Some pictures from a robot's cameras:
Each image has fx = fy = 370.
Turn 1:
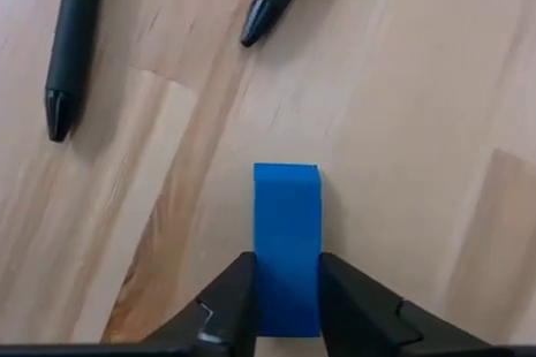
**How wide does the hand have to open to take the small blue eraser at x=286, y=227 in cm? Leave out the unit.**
1.8

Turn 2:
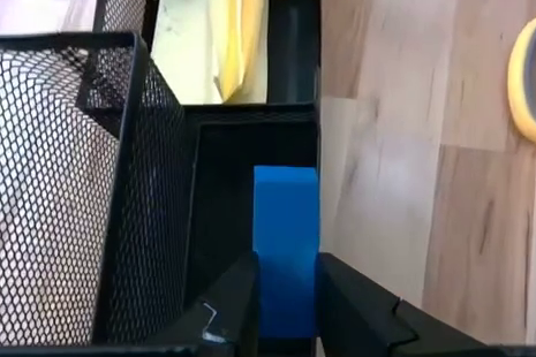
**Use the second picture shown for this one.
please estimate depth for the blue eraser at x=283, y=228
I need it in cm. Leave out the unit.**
9.7

